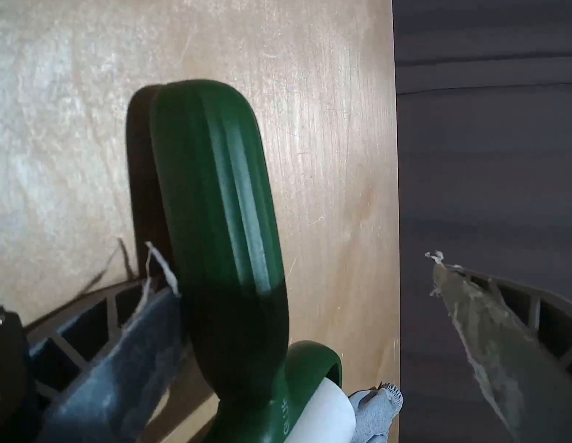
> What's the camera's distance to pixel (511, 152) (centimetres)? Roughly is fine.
I'd estimate 91 centimetres.
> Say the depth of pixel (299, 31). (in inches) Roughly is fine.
Estimated at 7 inches.
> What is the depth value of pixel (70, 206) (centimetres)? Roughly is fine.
I'd estimate 8 centimetres.
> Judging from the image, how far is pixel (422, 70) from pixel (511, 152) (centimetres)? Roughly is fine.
35 centimetres
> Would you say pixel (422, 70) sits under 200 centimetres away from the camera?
Yes
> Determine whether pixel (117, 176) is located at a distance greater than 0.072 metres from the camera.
Yes
